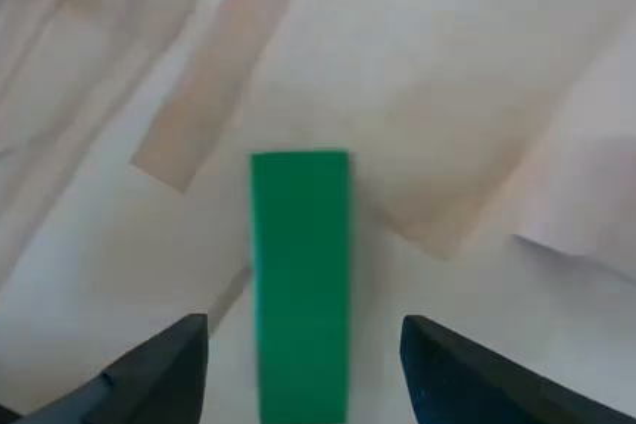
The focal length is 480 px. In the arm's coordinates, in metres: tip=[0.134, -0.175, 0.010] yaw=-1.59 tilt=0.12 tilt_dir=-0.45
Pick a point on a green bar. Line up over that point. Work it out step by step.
Green bar: pixel (301, 287)
Spot straight below the gripper: (306, 318)
Gap right in the image ≈ -0.001 m
Gap up in the image ≈ 0.009 m
Image right, in the arm's axes = (cos(yaw), sin(yaw)) = (cos(-1.59), sin(-1.59)) = (-0.019, -1.000)
Image up, in the arm's axes = (-sin(yaw), cos(yaw)) = (1.000, -0.019)
Move = gap right · image right + gap up · image up = -0.001 · (-0.019, -1.000) + 0.009 · (1.000, -0.019) = (0.009, 0.001) m
New position = tip + move = (0.134, -0.175) + (0.009, 0.001) = (0.143, -0.174) m
Distance to move = √(0.009² + 0.001²) = 0.009 m
Already lined up (within 0.02 m)? 0.009 < 0.02, so yes
